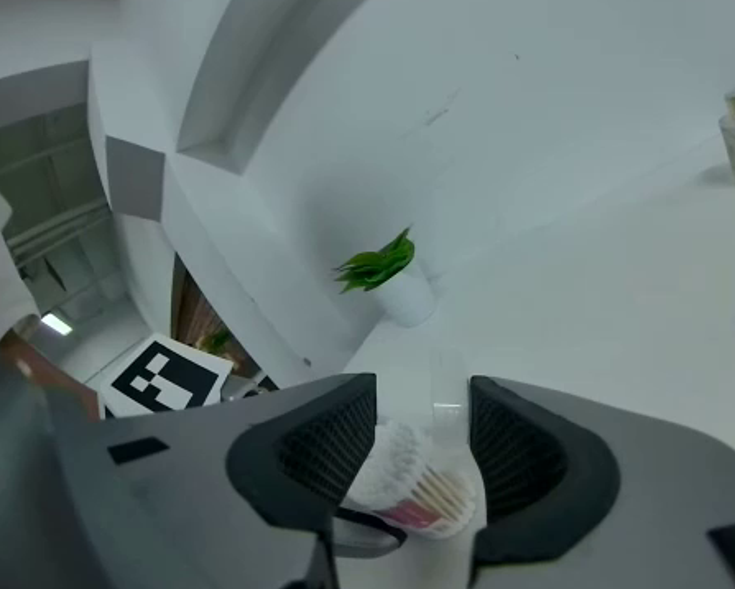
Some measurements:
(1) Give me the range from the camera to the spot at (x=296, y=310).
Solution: The camera is separated from the spot at (x=296, y=310) by 29.4 in.
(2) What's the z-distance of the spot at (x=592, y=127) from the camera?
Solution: Looking through the camera, the spot at (x=592, y=127) is about 9.5 in away.
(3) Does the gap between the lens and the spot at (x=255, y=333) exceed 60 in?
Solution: No.
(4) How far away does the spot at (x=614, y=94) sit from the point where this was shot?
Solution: In this image, the depth of the spot at (x=614, y=94) is roughly 7.5 in.
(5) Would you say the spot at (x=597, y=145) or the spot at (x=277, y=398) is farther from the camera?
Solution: Looking at the spot at (x=597, y=145) and the spot at (x=277, y=398), the one further back is the spot at (x=597, y=145).
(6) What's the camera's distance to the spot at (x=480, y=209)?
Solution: The spot at (x=480, y=209) sits 16.6 in from the camera.
